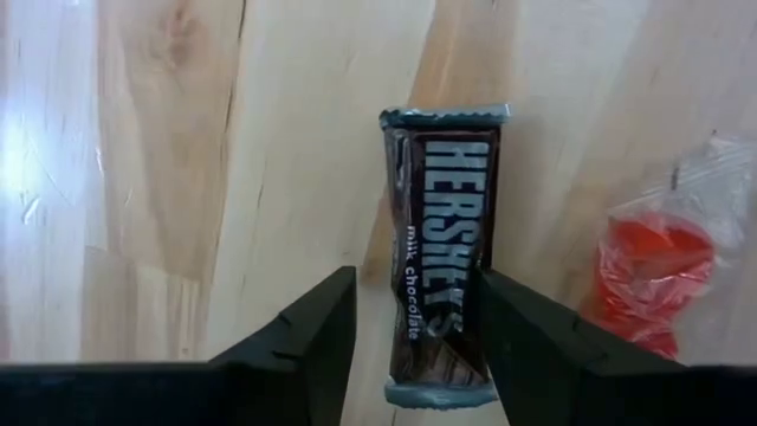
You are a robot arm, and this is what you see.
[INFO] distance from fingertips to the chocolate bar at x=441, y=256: 0.7 inches
